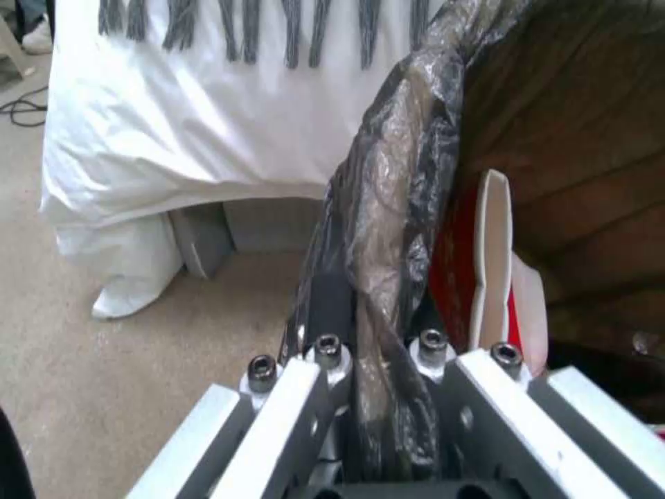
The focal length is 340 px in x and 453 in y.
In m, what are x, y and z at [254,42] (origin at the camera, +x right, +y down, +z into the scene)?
(-0.096, -0.195, 0.418)

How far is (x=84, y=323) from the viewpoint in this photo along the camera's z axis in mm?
686

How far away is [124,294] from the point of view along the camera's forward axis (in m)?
0.674

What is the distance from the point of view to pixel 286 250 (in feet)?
2.546

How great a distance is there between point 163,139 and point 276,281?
1.064 feet

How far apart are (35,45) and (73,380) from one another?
1.377 meters

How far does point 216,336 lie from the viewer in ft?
2.177

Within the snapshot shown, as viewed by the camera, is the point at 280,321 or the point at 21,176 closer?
the point at 280,321

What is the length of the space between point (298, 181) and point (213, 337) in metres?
0.318

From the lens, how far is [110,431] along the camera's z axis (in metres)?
0.569

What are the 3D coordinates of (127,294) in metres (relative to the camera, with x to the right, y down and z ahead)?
(-0.411, 0.065, 0.673)

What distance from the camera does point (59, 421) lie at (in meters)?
0.577

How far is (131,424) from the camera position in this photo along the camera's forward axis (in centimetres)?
57.4

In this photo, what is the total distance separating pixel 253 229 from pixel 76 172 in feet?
1.071

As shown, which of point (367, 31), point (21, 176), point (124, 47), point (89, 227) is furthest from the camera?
point (21, 176)

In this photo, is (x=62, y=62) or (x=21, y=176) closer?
(x=62, y=62)

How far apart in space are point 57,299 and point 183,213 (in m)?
0.345

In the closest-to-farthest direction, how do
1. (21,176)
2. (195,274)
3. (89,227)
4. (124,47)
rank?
(124,47)
(89,227)
(195,274)
(21,176)

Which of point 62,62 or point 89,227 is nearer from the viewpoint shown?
point 62,62

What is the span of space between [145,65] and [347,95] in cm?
27.9

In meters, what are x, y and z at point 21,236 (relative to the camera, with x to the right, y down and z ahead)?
(-0.765, -0.027, 0.819)

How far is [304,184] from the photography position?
1.655 feet

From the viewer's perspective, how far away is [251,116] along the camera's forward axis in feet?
1.520
